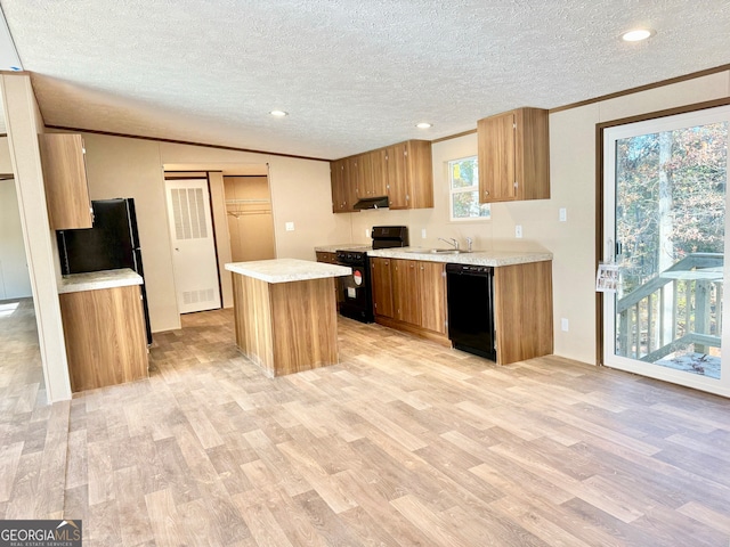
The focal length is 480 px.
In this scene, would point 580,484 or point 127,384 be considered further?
point 127,384

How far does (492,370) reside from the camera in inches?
155

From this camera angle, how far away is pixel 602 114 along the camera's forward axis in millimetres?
3686

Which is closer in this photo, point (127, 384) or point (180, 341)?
point (127, 384)

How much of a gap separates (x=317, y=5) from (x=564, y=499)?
253 centimetres

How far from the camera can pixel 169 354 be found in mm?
4902

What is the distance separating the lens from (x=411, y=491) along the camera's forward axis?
227 centimetres

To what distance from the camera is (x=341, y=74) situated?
3264mm

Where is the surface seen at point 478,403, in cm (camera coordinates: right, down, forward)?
(78, 89, 327)

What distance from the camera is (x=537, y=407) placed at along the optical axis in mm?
3158

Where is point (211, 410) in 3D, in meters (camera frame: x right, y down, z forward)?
(-1.08, 0.97, 3.36)

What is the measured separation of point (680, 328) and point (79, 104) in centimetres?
524

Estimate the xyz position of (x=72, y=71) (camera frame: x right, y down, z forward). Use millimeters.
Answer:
(-2047, -1416, 3334)

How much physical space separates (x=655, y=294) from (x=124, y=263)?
16.4ft

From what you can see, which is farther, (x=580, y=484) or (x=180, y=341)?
(x=180, y=341)

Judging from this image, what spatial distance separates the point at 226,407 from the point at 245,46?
239cm

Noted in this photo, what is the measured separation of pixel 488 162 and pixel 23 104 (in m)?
3.64

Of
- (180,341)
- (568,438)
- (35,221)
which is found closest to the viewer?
(568,438)

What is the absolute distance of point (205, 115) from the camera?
4.57 meters

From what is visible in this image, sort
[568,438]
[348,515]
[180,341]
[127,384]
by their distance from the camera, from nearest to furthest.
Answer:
[348,515]
[568,438]
[127,384]
[180,341]

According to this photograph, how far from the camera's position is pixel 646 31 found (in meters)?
2.43

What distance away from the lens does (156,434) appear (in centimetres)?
302

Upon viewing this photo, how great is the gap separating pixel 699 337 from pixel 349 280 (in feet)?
12.6
